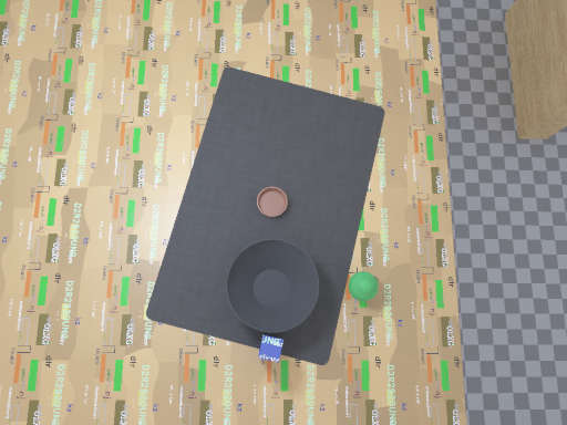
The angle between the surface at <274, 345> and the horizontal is 0°.
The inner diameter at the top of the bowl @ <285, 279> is 17.6 centimetres.
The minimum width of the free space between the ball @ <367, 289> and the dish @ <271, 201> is 19.5 centimetres.
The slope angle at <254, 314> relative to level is 53°.
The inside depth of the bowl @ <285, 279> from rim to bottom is 7.2 centimetres.
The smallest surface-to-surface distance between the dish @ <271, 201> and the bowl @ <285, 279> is 7.6 centimetres.
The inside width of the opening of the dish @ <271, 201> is 6.0 centimetres.
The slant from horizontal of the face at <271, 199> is 0°.
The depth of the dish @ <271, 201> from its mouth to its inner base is 1.5 centimetres.
